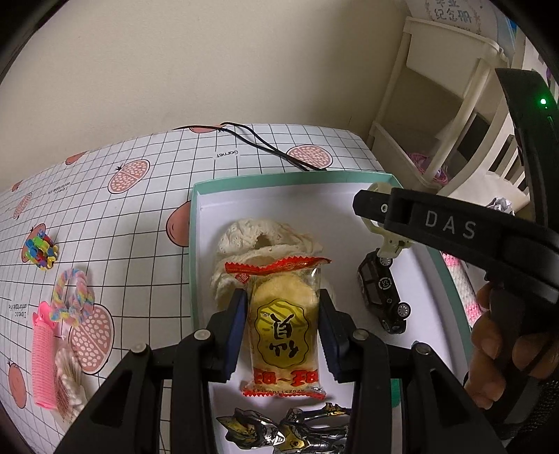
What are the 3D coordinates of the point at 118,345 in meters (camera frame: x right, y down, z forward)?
(-0.135, 0.089, 0.127)

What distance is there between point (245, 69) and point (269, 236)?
1.083ft

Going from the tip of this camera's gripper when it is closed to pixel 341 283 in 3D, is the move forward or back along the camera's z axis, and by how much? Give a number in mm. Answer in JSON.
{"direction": "forward", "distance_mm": 49}

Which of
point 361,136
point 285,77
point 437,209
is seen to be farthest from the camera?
point 361,136

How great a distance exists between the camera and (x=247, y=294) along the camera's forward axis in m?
0.114

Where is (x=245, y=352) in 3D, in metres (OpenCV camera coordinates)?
(-0.024, 0.081, 0.140)

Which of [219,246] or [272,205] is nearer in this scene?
[219,246]

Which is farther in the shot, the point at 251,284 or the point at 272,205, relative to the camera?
the point at 272,205

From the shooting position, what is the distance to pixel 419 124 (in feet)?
1.263

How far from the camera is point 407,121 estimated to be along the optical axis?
0.381 meters

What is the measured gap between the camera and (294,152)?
0.942ft

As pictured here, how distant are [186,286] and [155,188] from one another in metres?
0.136

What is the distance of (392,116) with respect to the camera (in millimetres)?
372

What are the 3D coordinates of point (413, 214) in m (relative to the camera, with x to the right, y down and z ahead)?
(0.051, -0.010, 0.070)

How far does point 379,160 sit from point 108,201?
50.1 centimetres

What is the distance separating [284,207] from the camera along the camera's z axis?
21.8cm

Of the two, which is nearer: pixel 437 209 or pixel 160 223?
pixel 437 209

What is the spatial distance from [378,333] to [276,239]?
0.118 meters

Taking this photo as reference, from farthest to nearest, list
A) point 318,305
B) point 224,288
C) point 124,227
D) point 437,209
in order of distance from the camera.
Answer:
point 124,227 > point 224,288 > point 318,305 > point 437,209

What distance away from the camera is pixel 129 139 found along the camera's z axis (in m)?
0.280

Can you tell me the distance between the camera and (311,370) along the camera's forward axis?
9.7 centimetres

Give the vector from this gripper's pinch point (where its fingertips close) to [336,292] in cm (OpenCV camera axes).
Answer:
(5.0, 1.0, 4.4)

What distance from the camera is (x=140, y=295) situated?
0.510 ft

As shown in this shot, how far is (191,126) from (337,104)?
0.954 ft

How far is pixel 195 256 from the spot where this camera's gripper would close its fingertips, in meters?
0.079

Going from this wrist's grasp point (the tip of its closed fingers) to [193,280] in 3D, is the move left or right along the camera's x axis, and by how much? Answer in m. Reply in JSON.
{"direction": "left", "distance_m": 0.064}

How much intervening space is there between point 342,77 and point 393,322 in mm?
423
